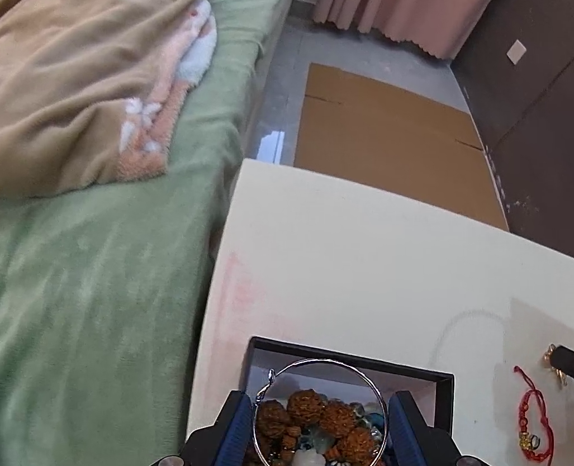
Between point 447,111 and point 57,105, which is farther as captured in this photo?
point 447,111

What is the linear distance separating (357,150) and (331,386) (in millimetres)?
885

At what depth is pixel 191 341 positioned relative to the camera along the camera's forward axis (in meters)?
0.205

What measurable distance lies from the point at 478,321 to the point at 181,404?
224 millimetres

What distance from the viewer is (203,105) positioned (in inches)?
12.33

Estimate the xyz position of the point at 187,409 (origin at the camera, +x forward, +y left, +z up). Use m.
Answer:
(0.183, 0.063, -0.103)

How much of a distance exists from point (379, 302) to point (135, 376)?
0.166 meters

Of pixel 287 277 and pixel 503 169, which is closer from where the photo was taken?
pixel 287 277

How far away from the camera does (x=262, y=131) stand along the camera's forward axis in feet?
3.106

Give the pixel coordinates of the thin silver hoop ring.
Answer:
(321, 419)

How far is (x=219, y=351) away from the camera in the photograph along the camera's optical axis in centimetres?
18.9

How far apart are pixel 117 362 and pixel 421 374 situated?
172 mm

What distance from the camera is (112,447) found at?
0.495ft

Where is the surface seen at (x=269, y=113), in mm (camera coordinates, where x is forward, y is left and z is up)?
(993, 56, 363)

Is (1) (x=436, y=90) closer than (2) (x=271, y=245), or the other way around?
(2) (x=271, y=245)

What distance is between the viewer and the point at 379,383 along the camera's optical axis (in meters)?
0.157

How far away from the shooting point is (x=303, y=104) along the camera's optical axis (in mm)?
1040

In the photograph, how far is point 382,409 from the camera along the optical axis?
159 millimetres
